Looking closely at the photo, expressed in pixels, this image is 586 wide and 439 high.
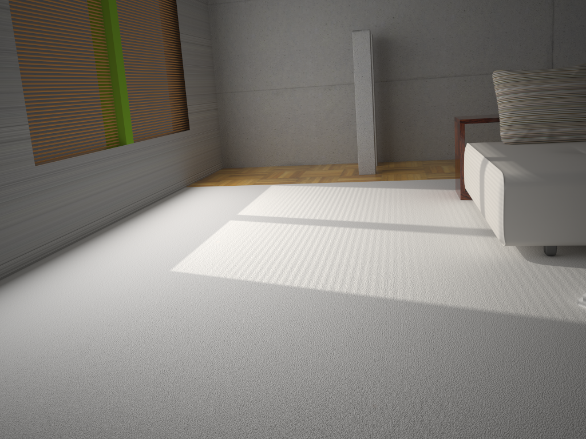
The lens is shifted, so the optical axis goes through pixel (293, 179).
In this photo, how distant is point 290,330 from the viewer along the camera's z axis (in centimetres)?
229

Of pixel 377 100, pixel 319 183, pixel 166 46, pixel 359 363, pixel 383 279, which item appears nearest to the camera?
pixel 359 363

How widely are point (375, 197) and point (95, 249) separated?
2.53 meters

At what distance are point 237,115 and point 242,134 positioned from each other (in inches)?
11.3

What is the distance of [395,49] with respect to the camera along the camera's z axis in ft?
21.9

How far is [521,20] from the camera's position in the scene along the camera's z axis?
6304 mm

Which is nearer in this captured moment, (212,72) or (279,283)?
(279,283)

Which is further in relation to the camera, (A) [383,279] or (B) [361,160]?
(B) [361,160]

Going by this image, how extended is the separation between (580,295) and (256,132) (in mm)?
5313

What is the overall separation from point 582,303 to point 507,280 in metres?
0.41

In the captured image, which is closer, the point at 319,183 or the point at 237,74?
the point at 319,183

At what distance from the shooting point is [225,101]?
7.25 m

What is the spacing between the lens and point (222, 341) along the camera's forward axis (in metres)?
2.24

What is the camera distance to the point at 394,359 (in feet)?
6.56

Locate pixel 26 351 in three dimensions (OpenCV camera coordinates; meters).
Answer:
(-1.20, 0.78, 2.27)

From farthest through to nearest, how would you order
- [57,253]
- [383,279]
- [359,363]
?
[57,253] → [383,279] → [359,363]

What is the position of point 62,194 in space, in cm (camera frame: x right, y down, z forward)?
(-176, 12, 386)

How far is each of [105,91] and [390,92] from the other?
369 centimetres

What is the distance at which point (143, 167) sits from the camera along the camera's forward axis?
16.8 feet

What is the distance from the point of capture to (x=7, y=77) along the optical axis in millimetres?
3357

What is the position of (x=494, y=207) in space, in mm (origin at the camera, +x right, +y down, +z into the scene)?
(1210, 169, 3034)

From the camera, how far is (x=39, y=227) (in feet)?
11.8

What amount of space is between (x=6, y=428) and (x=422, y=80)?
6.02m
